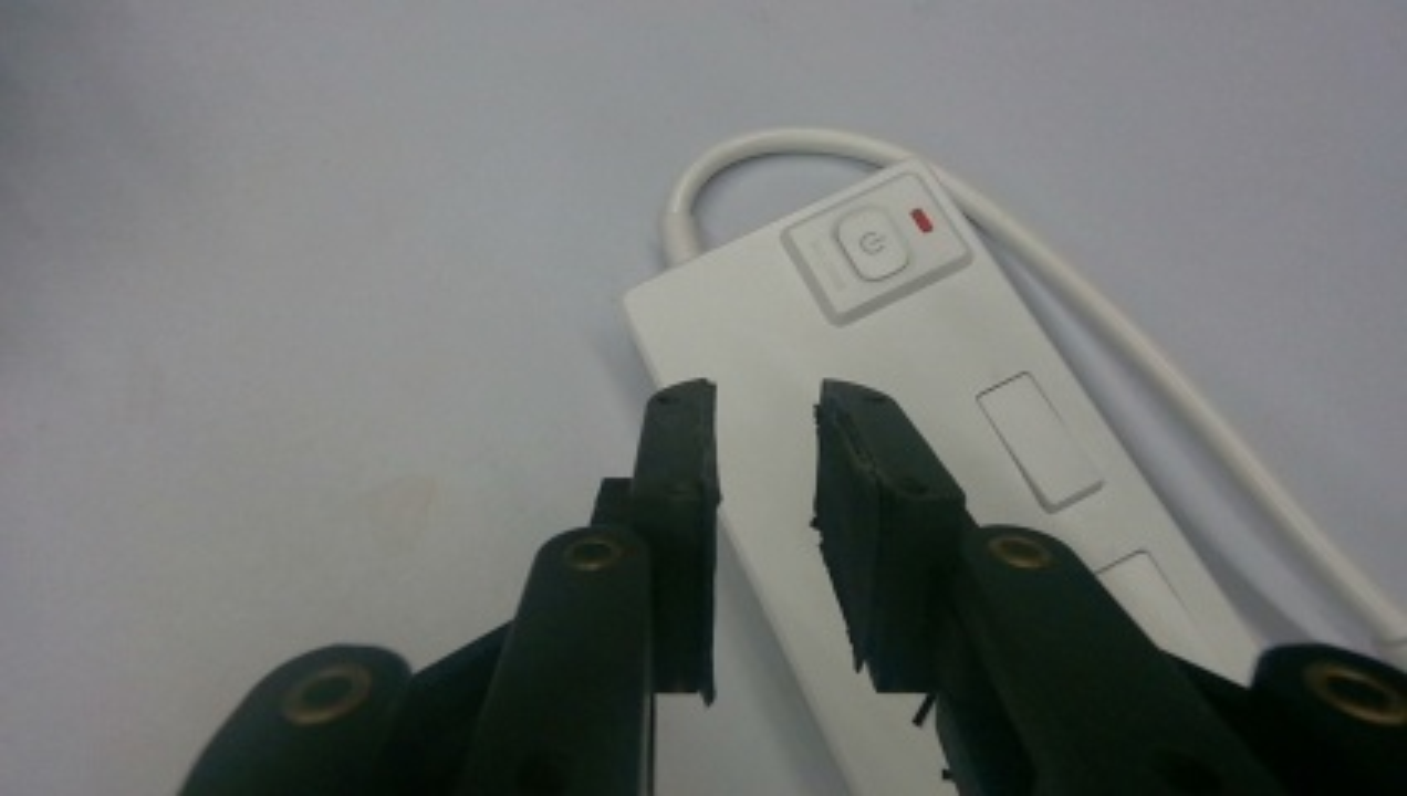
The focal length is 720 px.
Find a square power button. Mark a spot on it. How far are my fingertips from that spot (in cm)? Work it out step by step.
Where the fingertips would meet: at (759, 439), depth: about 11.2 cm
Square power button: at (877, 247), depth: about 17.2 cm
Forward = object depth - fingertip depth = 17.2 - 11.2 = 6.0 cm
Right of the fingertips: about 3.3 cm
Down from the fingertips: about -4.2 cm
Total distance = sqrt(forward^2 + right^2 + down^2) = sqrt(6.0^2 + 3.3^2 + (-4.2)^2) = 8.0 cm
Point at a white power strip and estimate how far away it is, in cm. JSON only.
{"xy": [861, 293], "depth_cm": 16.9}
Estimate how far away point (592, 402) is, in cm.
19.5
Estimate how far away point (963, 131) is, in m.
0.210
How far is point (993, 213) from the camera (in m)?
0.190
